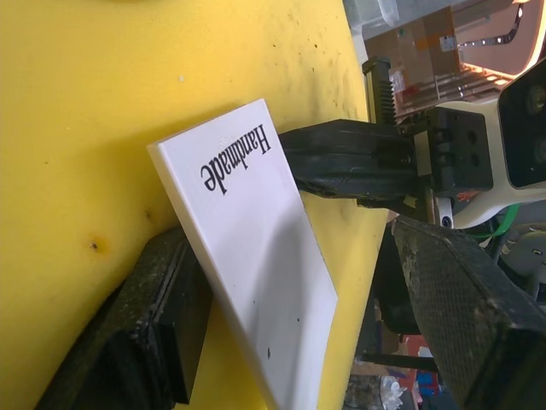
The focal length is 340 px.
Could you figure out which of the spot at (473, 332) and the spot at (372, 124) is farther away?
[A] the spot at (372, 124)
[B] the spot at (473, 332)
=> A
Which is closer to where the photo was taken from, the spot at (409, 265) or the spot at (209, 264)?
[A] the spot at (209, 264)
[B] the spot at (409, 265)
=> A
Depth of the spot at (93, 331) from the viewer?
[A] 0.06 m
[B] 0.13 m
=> A
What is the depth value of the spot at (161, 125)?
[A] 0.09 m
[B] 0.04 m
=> A
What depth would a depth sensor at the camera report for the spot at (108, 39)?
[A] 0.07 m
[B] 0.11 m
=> A
